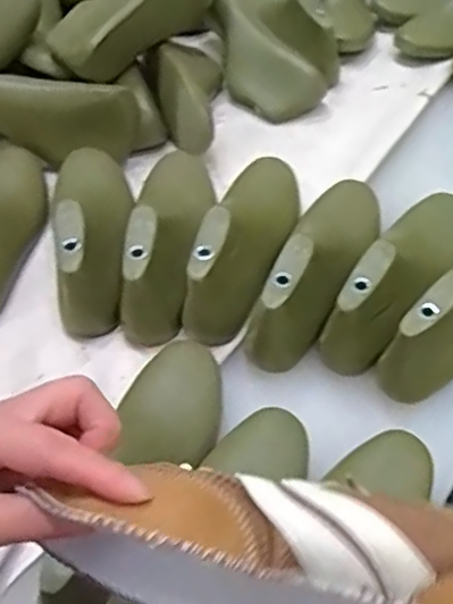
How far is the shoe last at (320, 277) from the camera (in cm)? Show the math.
Endpoints: (366, 184), (256, 366)
True size ≈ 19.9 cm
Size in pixels = √((366 − 256)² + (366 − 184)²) = 213 px
Focal length ≈ 690 px
Distance = focal length × true size ÷ size in pixels = 690 × 19.9 ÷ 213 = 64.5 cm
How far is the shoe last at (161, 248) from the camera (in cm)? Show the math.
Endpoints: (187, 153), (134, 345)
True size ≈ 19.5 cm
Size in pixels = √((187 − 134)² + (345 − 153)²) = 199 px
Distance = focal length × true size ÷ size in pixels = 690 × 19.5 ÷ 199 = 67.6 cm
